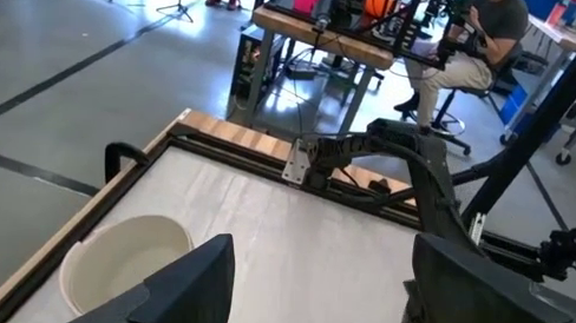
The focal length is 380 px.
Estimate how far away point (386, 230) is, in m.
0.897
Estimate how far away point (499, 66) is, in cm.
257.8
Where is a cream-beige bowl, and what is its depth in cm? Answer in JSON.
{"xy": [132, 248], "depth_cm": 58.2}
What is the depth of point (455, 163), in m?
2.956
